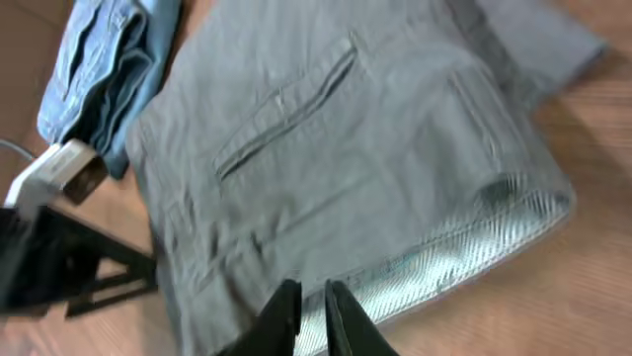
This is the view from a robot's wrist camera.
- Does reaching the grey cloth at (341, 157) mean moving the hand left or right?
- right
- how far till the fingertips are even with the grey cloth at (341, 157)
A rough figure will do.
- 12 cm
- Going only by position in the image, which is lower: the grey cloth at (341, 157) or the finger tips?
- the finger tips
